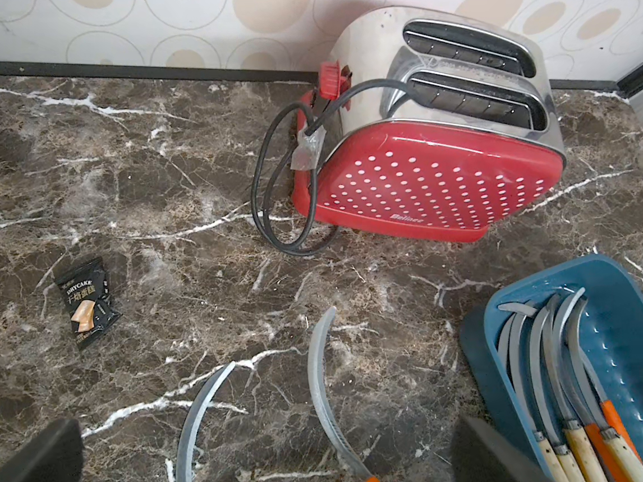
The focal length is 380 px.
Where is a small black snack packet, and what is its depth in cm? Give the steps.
Position in the image: (83, 283)
Edges: (77, 266), (101, 334)
Apparent span = sqrt((101 - 77)^2 + (334 - 266)^2) = 72 px
Physical span: about 7.6 cm
Depth = focal length * physical span / apparent span = 380 * 7.6 / 72 = 40.1 cm
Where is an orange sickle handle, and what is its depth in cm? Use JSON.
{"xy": [603, 449], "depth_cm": 45.5}
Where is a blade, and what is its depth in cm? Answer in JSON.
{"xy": [184, 463], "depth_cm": 38.4}
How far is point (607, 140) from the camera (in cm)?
67.7
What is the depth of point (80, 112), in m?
0.494
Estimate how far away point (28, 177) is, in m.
0.453
